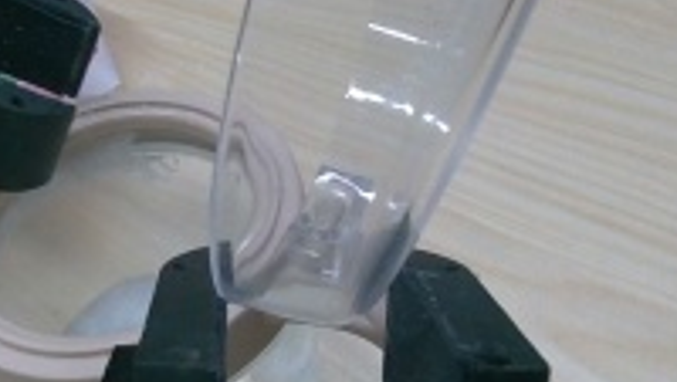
The distance from the camera to the surface at column 553, row 62 minus the distance to the surface at column 380, row 42 comes out to 10.0 inches.
Looking through the camera, the surface at column 407, row 49 is about 2.8 inches away.
The camera's distance to the surface at column 384, row 32 comes out to 2.8 inches.
